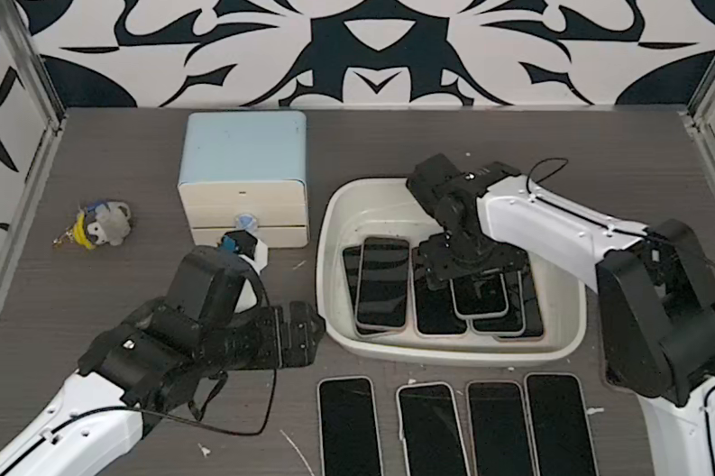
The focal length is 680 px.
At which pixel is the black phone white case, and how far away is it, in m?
(498, 410), 0.882 m
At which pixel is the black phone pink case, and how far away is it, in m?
(351, 453), 0.849 m
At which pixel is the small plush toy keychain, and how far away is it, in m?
(105, 224), 1.009 m
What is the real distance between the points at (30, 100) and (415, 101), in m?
0.688
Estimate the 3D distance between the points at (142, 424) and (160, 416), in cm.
2.1
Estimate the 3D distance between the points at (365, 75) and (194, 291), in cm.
69.6
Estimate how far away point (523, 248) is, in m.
0.699
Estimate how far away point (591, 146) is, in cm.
125.7
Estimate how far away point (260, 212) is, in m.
0.974
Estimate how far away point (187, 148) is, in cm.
95.7
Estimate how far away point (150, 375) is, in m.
0.545
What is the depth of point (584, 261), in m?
0.598
